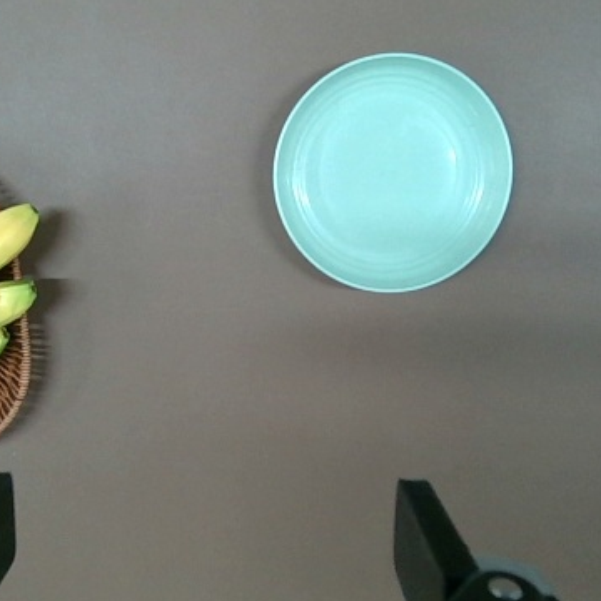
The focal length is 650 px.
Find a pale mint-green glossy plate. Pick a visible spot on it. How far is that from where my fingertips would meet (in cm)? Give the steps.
Where the fingertips would meet: at (206, 515), depth ≈ 16.4 cm
Pale mint-green glossy plate: at (393, 179), depth ≈ 56.1 cm
Forward = object depth - fingertip depth = 56.1 - 16.4 = 39.7 cm
Right of the fingertips ≈ 13.7 cm
Down from the fingertips ≈ -14.2 cm
Total distance = √(forward² + right² + down²) = √(39.7² + 13.7² + (-14.2)²) = 44.3 cm
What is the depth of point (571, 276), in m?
0.573
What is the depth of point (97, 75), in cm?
56.0
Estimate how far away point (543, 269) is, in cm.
57.3
